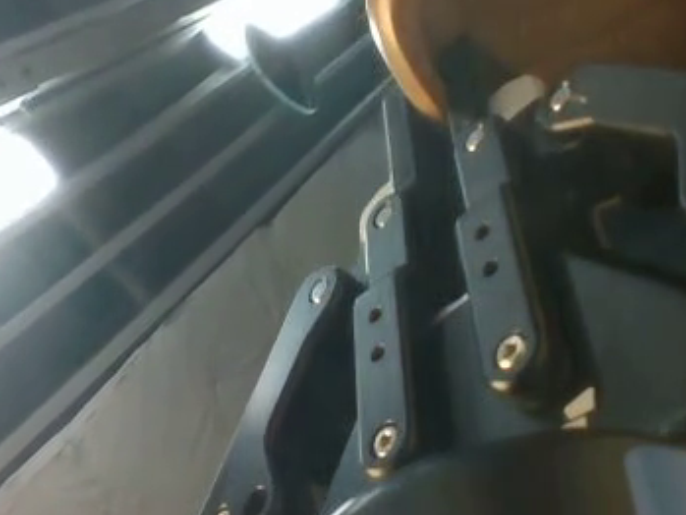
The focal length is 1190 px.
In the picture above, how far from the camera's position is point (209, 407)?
101.40 inches

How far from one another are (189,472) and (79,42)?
3.343ft

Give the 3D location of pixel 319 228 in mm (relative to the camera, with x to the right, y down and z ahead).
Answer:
(-64, -77, 3217)

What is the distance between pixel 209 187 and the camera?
3.030 m

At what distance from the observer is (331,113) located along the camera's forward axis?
3.630 metres

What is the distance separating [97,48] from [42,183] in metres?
0.513

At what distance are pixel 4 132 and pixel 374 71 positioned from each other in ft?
5.858

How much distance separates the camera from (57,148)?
2697 mm

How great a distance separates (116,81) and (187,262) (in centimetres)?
47.2

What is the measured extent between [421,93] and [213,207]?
280.6cm

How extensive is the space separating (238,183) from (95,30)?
0.566 meters

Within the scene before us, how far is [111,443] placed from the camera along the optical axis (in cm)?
232.8

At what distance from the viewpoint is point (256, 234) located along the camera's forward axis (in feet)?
9.860

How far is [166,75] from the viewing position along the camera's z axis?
315.3 cm

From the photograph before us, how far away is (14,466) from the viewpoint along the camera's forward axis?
84.81 inches

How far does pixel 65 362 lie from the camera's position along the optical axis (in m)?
2.395

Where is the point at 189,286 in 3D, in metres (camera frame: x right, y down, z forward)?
(-0.354, 0.066, 2.746)

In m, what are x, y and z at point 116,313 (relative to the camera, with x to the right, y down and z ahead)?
(-0.488, 0.121, 2.565)
